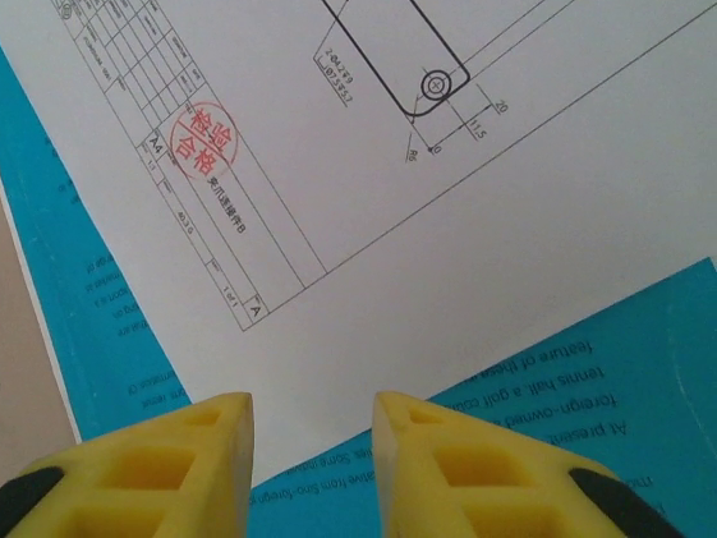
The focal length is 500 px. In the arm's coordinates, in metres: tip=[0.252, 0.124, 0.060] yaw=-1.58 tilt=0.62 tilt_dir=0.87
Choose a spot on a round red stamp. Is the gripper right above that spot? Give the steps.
Round red stamp: pixel (205, 141)
Spot straight below the gripper: (396, 348)
Gap right in the image ≈ -0.063 m
Gap up in the image ≈ 0.057 m
Image right, in the arm's axes = (cos(yaw), sin(yaw)) = (cos(-1.58), sin(-1.58)) = (-0.009, -1.000)
Image up, in the arm's axes = (-sin(yaw), cos(yaw)) = (1.000, -0.009)
Move = gap right × image right + gap up × image up = -0.063 × (-0.009, -1.000) + 0.057 × (1.000, -0.009) = (0.058, 0.062) m
Goal = tip + move = (0.252, 0.124) + (0.058, 0.062) = (0.310, 0.186) m
Distance to move = √(0.058² + 0.062²) = 0.085 m
Lined up (within 0.02 m)? 0.085 ≥ 0.02, so no
